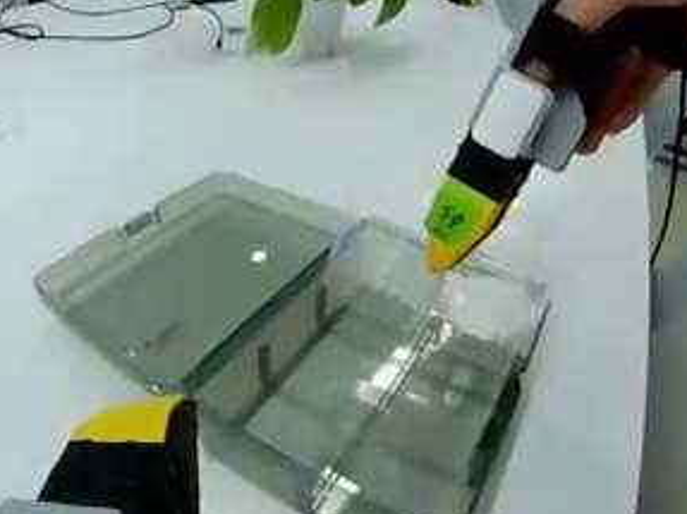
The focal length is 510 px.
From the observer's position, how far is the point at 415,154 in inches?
18.83

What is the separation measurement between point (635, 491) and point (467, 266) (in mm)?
154

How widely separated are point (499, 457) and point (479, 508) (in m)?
0.031

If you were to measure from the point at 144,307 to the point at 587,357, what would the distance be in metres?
0.252

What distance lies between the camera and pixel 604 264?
1.186 feet

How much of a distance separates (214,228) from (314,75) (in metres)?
0.394

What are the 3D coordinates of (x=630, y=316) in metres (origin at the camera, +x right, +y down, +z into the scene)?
(0.196, 0.048, 0.309)

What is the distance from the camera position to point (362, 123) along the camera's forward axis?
523 mm

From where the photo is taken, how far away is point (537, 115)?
0.172m

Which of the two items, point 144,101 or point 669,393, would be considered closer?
point 669,393

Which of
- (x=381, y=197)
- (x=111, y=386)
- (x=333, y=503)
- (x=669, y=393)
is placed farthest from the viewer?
(x=381, y=197)

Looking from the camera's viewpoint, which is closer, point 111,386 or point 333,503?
point 333,503

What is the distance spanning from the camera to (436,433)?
232 millimetres

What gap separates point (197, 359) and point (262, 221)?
0.403 ft

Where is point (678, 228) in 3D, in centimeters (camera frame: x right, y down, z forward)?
(145.2, -8.9, 185.9)

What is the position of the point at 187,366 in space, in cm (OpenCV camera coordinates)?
(-7.0, 4.9, 21.2)

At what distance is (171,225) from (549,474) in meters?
0.253

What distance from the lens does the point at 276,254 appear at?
11.53 inches

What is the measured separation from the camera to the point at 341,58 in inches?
28.17

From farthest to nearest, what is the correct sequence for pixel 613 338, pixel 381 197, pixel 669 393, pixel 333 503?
1. pixel 381 197
2. pixel 613 338
3. pixel 669 393
4. pixel 333 503

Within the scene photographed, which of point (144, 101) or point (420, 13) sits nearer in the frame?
point (144, 101)

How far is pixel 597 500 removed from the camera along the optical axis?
0.200m

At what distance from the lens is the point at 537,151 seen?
0.190 metres
